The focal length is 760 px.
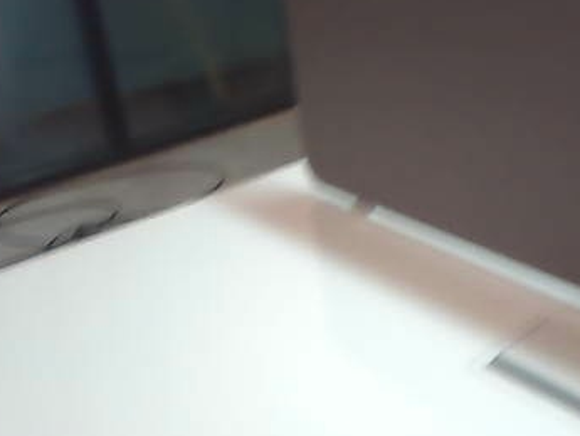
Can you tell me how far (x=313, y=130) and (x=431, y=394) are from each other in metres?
0.436

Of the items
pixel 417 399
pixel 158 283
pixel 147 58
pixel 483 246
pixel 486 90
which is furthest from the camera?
pixel 147 58

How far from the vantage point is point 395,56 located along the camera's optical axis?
800 mm

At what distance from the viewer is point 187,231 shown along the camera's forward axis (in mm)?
978

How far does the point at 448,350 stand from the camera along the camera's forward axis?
696mm

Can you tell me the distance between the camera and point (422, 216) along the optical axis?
87.4 centimetres

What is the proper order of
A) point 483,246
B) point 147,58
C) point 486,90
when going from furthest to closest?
point 147,58 > point 483,246 > point 486,90

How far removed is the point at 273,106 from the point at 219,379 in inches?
121.95

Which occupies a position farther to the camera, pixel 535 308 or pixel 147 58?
pixel 147 58

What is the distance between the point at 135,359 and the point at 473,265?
1.210 feet

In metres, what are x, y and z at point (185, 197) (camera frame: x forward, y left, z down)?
(2.996, 0.391, -0.073)

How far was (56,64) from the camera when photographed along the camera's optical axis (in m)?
3.123

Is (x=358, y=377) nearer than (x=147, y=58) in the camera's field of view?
Yes

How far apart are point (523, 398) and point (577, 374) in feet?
0.195

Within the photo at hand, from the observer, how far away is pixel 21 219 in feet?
9.667

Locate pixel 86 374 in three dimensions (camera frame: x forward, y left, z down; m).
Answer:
(0.730, 0.187, 0.146)

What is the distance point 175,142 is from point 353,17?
8.826ft

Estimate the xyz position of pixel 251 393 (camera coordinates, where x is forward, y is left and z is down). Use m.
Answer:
(0.674, 0.035, 0.154)

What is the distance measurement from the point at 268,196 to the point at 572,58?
50.7cm

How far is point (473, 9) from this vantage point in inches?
27.34

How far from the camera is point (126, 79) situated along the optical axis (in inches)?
129.78

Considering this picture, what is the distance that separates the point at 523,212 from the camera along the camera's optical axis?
744mm
